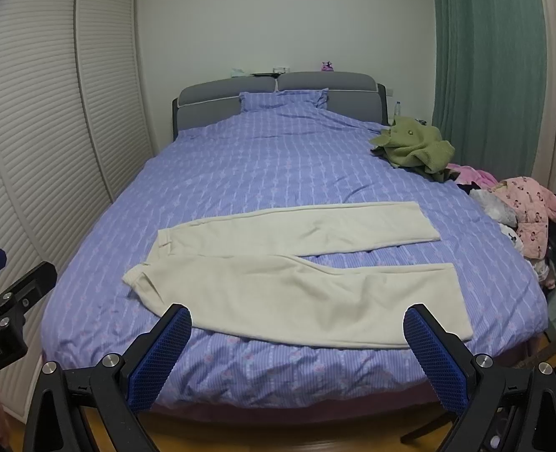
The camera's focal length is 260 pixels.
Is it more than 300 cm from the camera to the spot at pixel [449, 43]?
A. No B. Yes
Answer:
A.
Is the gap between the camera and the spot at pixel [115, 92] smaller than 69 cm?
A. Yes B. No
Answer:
B.
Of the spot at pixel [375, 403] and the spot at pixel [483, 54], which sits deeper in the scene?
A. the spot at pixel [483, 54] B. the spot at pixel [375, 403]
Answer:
A.
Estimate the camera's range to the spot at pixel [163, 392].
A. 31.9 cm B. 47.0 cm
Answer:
B.
